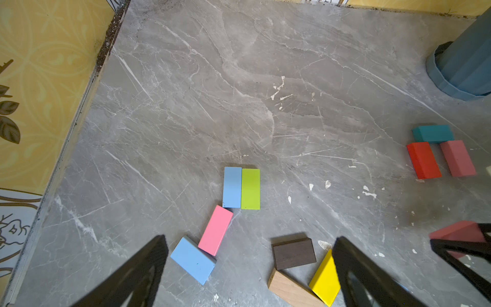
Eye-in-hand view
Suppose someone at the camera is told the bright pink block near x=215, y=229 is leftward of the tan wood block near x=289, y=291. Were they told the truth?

Yes.

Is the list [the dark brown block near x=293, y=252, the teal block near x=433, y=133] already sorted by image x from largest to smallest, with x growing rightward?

No.

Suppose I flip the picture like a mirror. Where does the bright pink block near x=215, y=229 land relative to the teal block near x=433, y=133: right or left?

Right.

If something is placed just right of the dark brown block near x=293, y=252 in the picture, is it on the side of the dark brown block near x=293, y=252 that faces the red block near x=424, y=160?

Yes.

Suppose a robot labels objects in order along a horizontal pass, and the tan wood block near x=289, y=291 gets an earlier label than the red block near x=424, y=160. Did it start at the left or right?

Left.

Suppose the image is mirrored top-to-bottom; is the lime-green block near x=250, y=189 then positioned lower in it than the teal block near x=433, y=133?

No.

